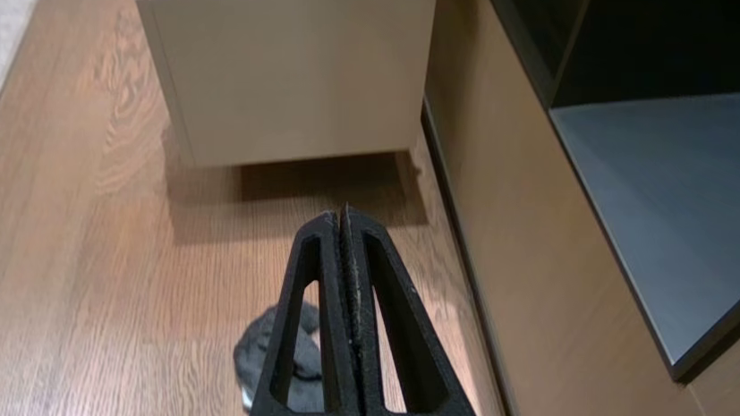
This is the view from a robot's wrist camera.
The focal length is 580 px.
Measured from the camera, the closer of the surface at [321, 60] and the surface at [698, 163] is the surface at [698, 163].
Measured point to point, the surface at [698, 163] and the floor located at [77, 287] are 843 millimeters apart.
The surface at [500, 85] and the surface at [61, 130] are 875 millimeters apart.
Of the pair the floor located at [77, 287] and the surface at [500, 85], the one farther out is the floor located at [77, 287].
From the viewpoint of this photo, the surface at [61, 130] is 1114 millimeters away.
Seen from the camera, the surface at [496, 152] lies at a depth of 762 millimeters.
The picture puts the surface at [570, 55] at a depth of 557 millimeters.
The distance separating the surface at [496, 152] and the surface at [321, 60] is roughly 265 millimeters.
